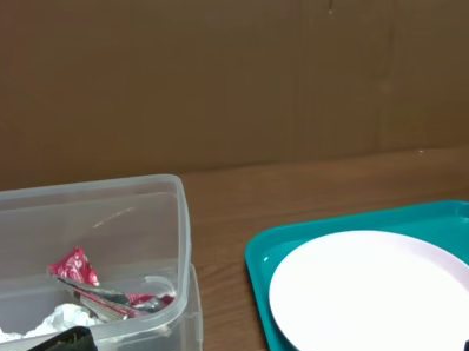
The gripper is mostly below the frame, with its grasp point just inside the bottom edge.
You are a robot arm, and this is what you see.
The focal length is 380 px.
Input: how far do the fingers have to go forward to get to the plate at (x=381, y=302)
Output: 19.9 cm
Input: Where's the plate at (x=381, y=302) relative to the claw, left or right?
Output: right
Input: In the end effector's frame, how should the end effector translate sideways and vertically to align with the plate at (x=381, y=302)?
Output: 8.9 cm right, 14.7 cm down
